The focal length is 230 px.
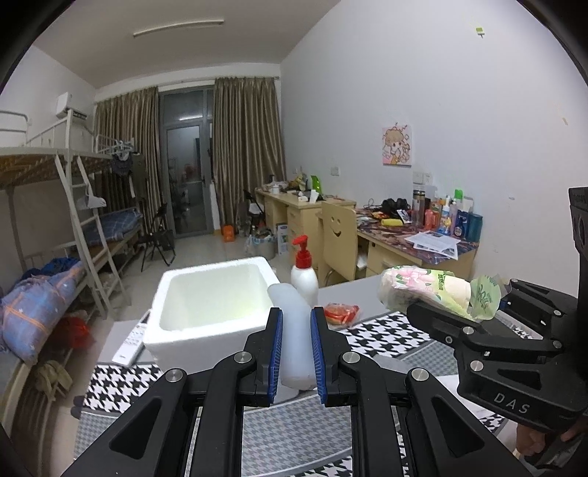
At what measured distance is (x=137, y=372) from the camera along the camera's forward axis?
30.3 centimetres

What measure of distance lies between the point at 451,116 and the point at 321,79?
1817mm

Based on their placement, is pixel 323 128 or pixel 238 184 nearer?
pixel 323 128

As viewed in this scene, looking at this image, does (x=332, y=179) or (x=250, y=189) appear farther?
(x=250, y=189)

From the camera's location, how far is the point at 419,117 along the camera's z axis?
1133 millimetres

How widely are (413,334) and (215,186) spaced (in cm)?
367.9

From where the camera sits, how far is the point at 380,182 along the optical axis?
1684 mm

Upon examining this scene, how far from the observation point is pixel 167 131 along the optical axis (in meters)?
2.962

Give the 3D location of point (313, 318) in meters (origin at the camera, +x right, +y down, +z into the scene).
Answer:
(0.009, 0.032, 0.111)

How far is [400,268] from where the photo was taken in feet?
0.517

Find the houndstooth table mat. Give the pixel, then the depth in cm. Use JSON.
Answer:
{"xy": [382, 341], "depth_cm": 39.8}

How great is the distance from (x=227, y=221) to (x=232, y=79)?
253.6cm

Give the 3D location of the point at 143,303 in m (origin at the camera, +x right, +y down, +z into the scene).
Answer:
(-1.464, 0.462, 1.778)

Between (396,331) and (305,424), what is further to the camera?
(396,331)

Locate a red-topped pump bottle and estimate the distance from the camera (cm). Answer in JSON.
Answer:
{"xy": [304, 273], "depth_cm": 37.1}

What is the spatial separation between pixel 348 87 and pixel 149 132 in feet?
10.029

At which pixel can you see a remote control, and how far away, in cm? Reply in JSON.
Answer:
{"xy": [132, 341], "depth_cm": 35.2}

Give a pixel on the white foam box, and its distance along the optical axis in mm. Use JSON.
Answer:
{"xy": [211, 297], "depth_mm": 358}

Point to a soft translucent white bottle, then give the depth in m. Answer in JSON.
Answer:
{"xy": [293, 338], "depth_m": 0.113}

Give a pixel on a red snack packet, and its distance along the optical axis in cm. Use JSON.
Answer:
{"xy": [340, 314], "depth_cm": 45.5}

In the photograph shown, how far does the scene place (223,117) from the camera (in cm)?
307.9

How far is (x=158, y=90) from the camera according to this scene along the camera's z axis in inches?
98.51

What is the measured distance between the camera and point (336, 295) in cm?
56.4
